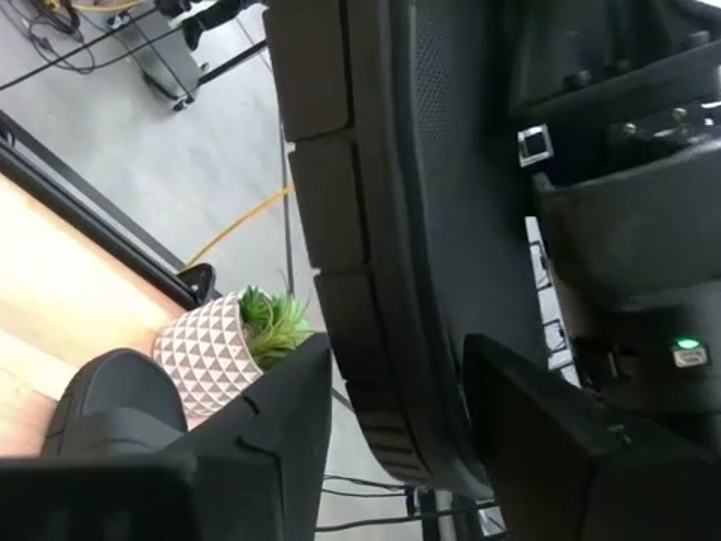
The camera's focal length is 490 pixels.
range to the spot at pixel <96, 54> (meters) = 2.226
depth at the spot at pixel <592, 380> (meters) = 0.143
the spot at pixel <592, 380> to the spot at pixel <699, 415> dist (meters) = 0.028
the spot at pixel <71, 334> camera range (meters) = 0.483
